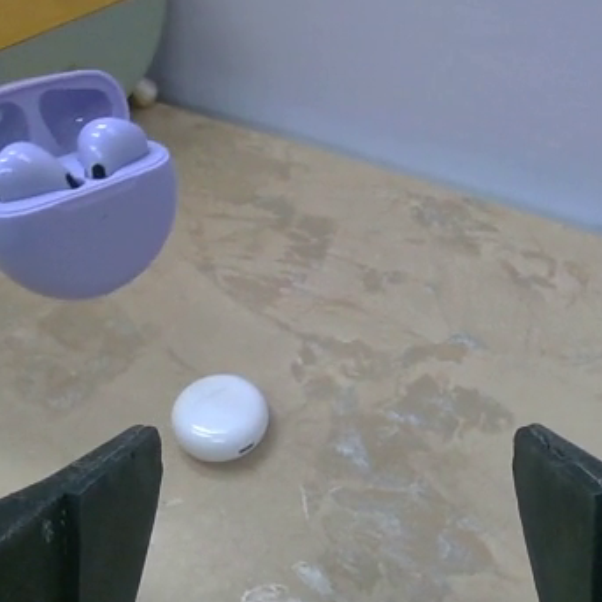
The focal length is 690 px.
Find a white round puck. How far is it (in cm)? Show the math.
Pixel: (222, 416)
Edge pixels: (176, 433), (266, 403)
Size in pixels = sqrt((266 - 176)^2 + (433 - 403)^2) = 95 px
True size: about 4.7 cm
Depth = focal length * true size / size in pixels = 690 * 4.7 / 95 = 34.1 cm
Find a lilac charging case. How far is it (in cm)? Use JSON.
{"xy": [69, 200], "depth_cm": 15.1}
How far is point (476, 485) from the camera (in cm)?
34.5
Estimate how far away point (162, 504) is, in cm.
33.6
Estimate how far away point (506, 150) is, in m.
0.510
